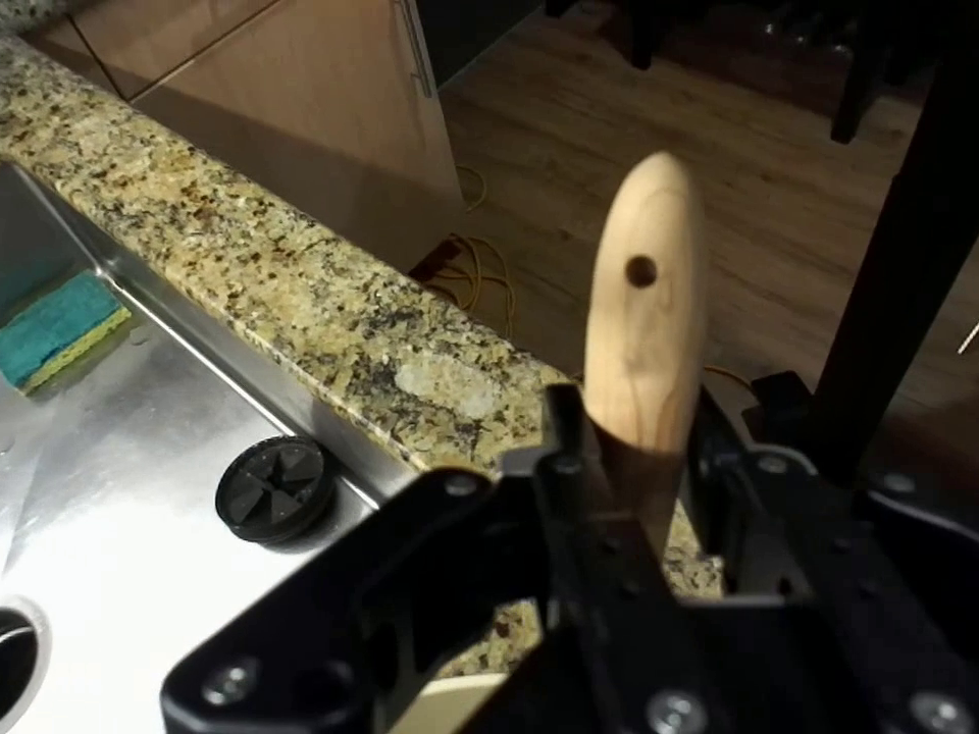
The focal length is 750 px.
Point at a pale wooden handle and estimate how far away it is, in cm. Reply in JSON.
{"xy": [643, 350], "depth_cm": 13.9}
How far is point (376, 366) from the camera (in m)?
0.42
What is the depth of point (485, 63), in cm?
195.7
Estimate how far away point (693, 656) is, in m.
0.08
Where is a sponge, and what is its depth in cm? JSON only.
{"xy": [78, 314], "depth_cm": 67.1}
